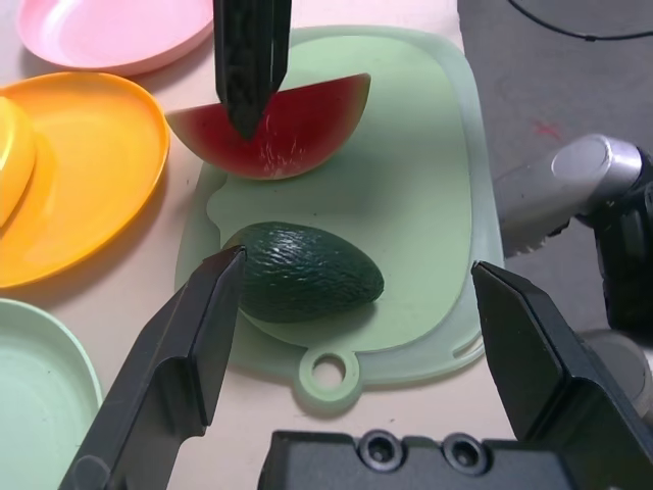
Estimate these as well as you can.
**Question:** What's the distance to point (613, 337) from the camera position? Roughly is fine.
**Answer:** About 35 cm

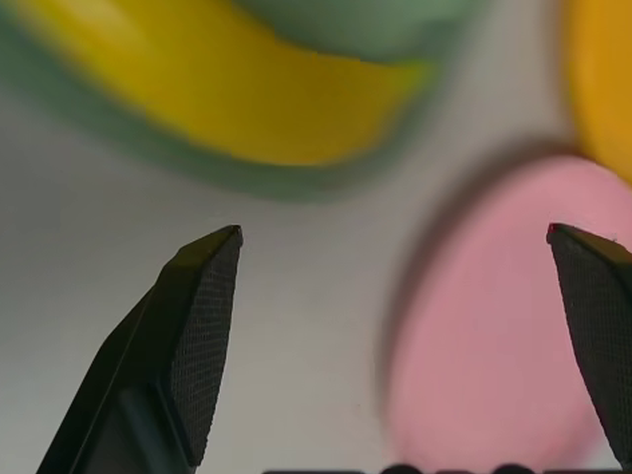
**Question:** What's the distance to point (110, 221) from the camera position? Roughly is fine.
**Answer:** About 16 cm

